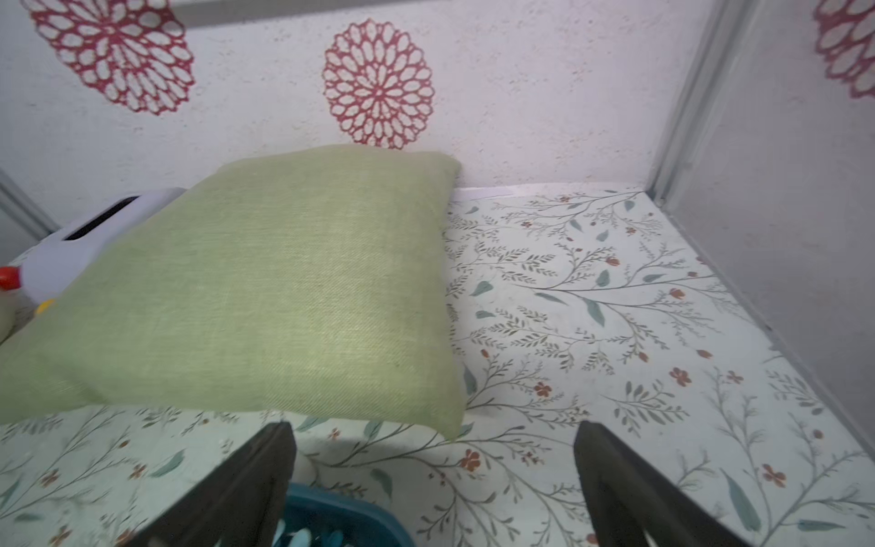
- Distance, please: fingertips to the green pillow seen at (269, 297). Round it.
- About 20 centimetres straight-line.
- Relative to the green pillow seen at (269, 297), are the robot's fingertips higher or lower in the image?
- In the image, the robot's fingertips appear lower than the green pillow seen at (269, 297).
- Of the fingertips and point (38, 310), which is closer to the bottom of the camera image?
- The fingertips are nearer the bottom of the camera image than point (38, 310).
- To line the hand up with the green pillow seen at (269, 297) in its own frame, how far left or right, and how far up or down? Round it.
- Go 13 centimetres to the left and 4 centimetres down.
